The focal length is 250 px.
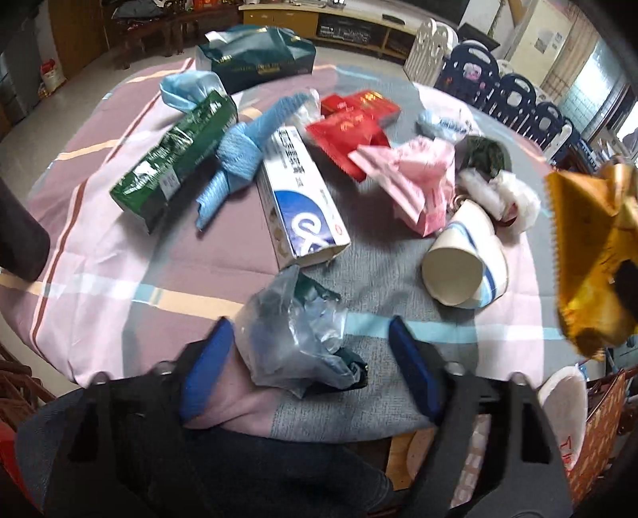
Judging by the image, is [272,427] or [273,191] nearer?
[272,427]

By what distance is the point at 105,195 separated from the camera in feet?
0.58

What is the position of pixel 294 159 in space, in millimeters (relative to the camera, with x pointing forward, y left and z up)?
(190, 11, 79)

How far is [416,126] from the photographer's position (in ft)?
0.92

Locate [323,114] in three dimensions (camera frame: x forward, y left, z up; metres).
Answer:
(0.242, -0.016, 0.159)

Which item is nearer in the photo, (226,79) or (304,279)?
(304,279)

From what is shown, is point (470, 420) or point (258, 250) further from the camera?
point (258, 250)

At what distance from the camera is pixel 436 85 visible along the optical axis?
105.4 cm

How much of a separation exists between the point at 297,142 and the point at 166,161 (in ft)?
0.37

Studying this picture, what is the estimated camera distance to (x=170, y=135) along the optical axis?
0.15 m

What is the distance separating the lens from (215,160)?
0.20 m

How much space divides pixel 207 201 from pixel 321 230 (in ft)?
0.29

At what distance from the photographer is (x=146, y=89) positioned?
0.27m

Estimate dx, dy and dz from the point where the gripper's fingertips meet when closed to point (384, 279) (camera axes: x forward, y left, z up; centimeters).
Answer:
(4.5, -5.7, 1.7)

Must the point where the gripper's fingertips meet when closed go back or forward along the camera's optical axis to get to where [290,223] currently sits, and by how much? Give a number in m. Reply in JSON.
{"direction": "forward", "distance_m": 0.035}

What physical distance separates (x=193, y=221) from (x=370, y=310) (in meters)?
0.15

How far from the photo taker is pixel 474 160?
0.770 ft

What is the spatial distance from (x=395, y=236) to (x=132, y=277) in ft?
0.70

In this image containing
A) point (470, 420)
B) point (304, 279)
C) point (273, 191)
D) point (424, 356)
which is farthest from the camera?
point (273, 191)

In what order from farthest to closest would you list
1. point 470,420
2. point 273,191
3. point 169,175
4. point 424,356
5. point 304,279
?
point 273,191, point 169,175, point 304,279, point 424,356, point 470,420

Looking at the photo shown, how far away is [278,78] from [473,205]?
292 mm

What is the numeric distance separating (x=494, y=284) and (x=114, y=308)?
30.4 cm

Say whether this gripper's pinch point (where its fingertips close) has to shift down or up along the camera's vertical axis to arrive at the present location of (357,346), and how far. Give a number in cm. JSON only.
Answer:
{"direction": "down", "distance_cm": 2.5}

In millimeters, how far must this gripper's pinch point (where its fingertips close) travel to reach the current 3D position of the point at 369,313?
52

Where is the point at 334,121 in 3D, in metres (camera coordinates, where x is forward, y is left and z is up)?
(0.198, -0.023, 0.122)

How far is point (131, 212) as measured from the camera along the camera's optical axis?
0.13m

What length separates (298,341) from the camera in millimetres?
103
